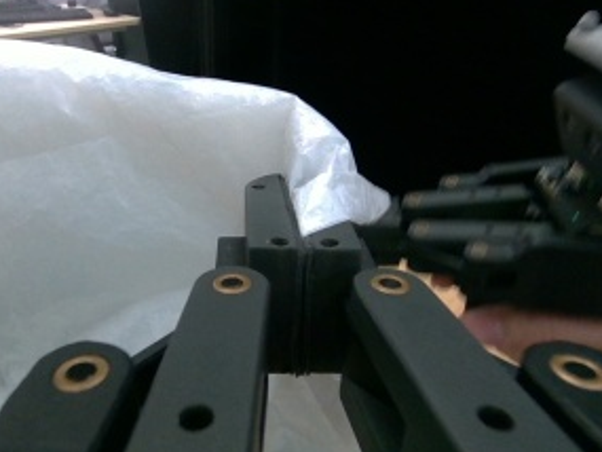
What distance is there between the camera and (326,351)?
91 millimetres

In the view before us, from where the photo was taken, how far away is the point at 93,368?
58 mm

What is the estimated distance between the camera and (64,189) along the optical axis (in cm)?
15.6

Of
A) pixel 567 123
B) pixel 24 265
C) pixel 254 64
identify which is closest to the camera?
pixel 24 265

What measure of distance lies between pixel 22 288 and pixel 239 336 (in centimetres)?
12.9

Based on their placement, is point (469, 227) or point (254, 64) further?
point (254, 64)

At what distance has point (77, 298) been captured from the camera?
15.9 cm

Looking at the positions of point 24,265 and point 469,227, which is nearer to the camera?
point 24,265

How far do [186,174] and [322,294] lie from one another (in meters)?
0.10

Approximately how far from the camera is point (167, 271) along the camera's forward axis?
0.17 m

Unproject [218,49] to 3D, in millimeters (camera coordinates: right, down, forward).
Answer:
(-288, -612, 1569)

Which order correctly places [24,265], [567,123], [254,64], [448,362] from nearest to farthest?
[448,362]
[24,265]
[567,123]
[254,64]

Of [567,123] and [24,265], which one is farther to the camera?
[567,123]

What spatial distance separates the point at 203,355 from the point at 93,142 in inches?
5.03

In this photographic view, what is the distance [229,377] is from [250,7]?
1689 millimetres

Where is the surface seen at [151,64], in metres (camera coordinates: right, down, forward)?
(-0.573, -0.616, 1.698)

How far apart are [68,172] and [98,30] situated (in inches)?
62.92

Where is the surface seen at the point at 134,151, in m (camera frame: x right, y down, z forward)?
(-0.062, -0.028, 0.164)

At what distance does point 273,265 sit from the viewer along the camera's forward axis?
86mm

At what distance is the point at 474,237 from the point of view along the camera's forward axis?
0.17 metres

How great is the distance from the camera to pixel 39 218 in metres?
0.15

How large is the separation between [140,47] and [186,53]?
28.1 cm

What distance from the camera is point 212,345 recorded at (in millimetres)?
61
